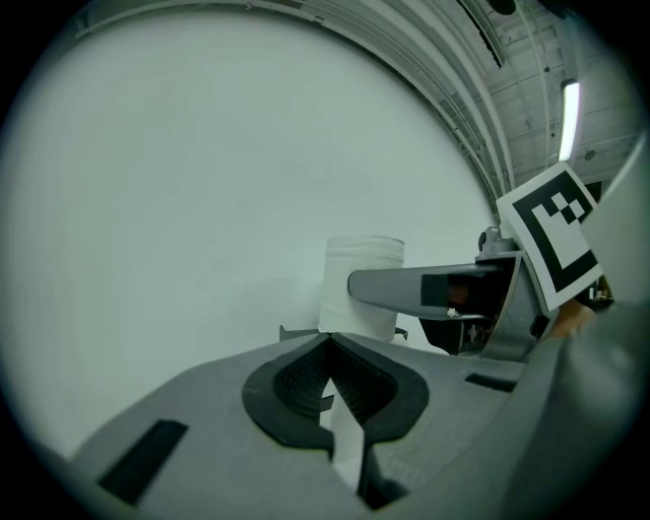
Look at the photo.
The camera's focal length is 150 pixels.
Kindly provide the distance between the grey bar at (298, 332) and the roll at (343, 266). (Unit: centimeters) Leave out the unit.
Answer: 13.3
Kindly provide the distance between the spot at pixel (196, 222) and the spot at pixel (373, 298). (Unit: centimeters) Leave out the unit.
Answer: 22.4
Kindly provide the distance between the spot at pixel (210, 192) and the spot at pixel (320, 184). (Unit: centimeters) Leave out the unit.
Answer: 17.4
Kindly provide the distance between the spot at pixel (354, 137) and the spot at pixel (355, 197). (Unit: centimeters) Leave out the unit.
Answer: 17.4
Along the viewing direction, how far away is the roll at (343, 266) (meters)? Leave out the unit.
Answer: 0.135
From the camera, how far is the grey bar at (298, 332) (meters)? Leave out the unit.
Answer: 0.205
